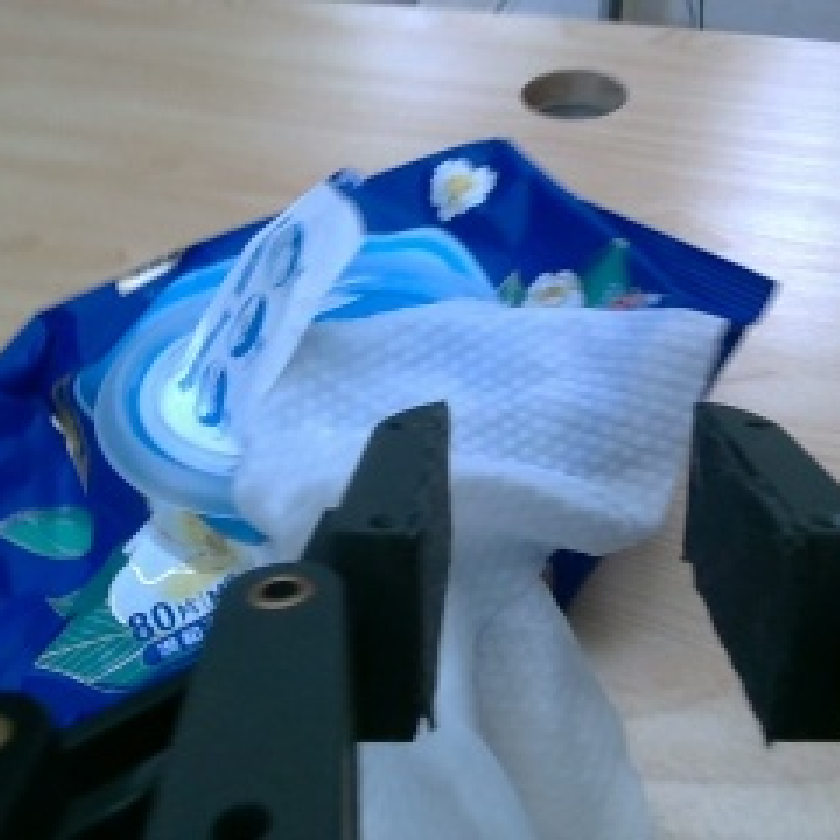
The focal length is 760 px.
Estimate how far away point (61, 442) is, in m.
0.198
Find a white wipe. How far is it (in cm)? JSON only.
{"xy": [568, 386], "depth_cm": 16.3}
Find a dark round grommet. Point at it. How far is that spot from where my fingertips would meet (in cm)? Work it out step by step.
Where the fingertips would meet: at (568, 464), depth ≈ 11.2 cm
Dark round grommet: at (568, 96), depth ≈ 35.4 cm
Ahead = object depth − fingertip depth = 35.4 − 11.2 = 24.2 cm
Right of the fingertips ≈ 1.9 cm
Down from the fingertips ≈ -15.7 cm
Total distance = √(ahead² + right² + down²) = √(24.2² + 1.9² + (-15.7)²) = 28.9 cm
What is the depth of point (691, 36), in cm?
39.1
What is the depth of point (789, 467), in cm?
8.2
